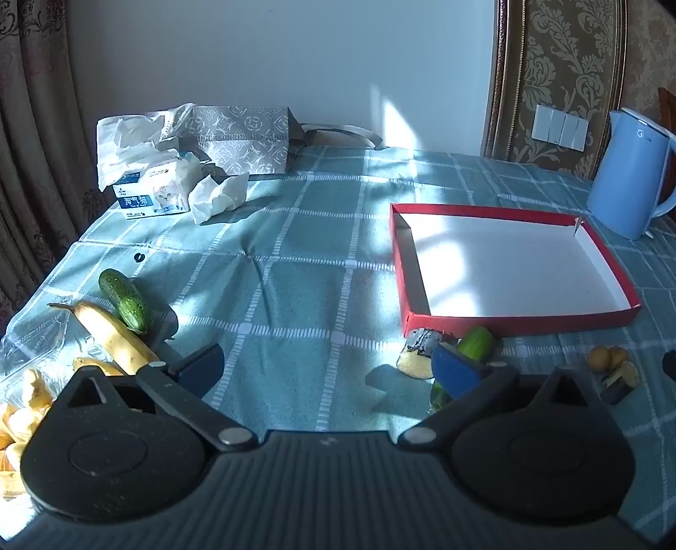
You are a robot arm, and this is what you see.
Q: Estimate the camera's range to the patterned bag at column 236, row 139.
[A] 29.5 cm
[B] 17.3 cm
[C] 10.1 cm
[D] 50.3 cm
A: D
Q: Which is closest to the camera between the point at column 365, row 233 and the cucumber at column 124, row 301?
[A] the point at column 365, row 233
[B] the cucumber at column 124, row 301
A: B
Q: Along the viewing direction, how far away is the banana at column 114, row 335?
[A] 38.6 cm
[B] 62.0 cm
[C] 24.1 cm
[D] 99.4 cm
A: C
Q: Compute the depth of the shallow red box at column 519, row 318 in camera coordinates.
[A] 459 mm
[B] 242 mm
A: B
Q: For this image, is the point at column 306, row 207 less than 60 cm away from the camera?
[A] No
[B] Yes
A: B
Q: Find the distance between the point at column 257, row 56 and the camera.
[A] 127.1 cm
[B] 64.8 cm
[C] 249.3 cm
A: B
